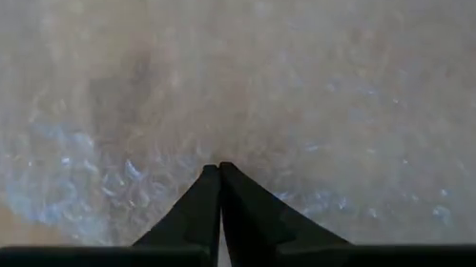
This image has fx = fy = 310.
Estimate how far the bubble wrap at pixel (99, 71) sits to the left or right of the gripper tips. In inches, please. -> Left by 1.7 in.
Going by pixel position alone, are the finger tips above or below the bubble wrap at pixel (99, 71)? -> Below.
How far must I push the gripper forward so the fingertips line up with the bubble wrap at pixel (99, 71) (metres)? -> 0.007 m.
